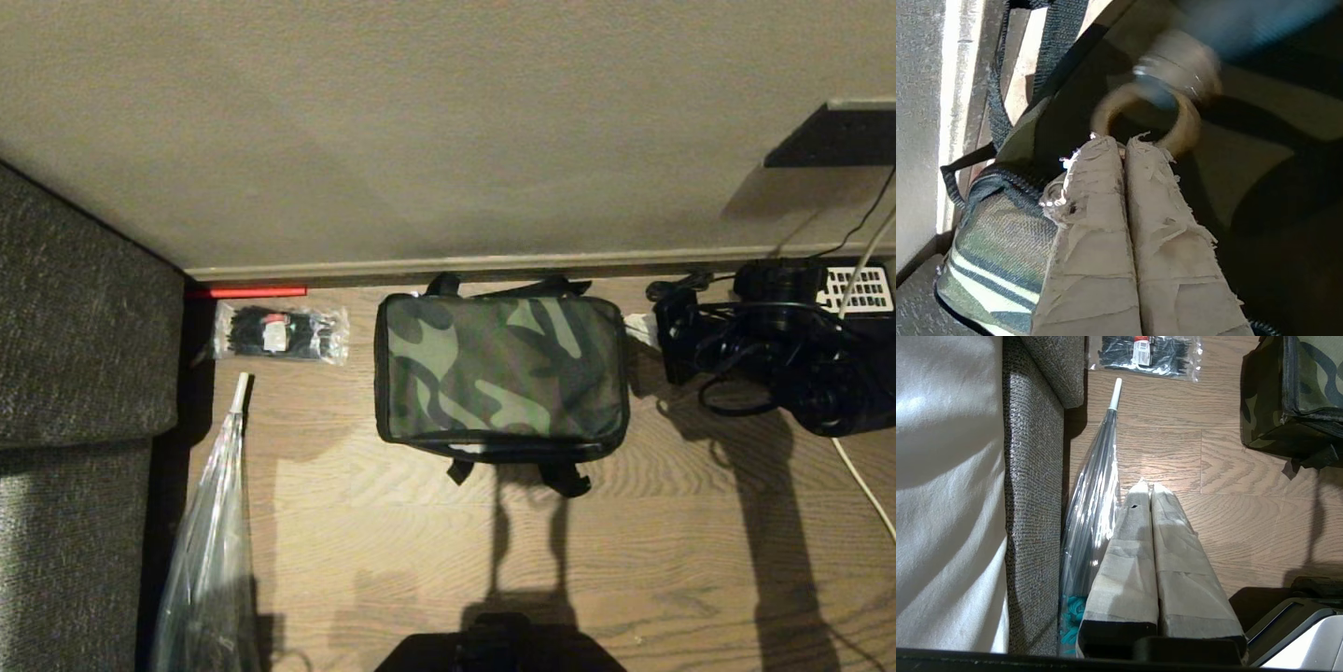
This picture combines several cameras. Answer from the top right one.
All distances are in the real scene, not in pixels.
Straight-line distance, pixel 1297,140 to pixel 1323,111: 23 mm.
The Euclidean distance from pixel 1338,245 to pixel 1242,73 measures 78 mm.
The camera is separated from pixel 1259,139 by 182 mm.
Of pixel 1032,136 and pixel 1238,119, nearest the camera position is pixel 1032,136.
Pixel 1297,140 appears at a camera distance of 188 mm.
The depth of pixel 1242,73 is 194 mm.
